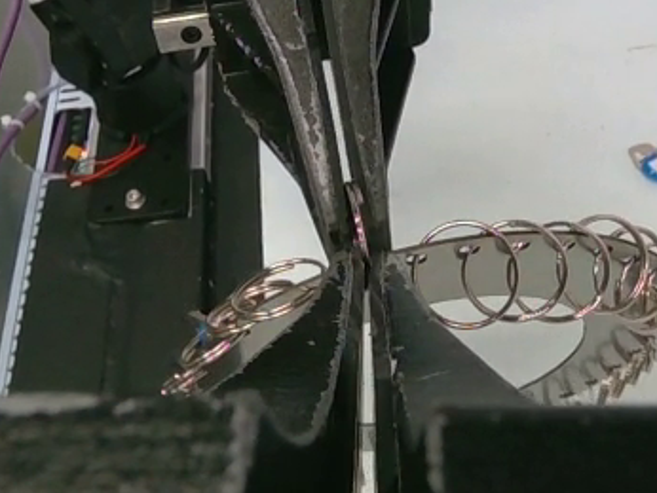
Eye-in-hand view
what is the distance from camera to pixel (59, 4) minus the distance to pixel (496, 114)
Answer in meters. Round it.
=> approx. -0.11 meters
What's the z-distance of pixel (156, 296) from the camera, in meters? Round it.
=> approx. 0.50 meters
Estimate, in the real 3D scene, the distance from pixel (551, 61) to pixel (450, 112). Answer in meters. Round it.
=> approx. 0.10 meters
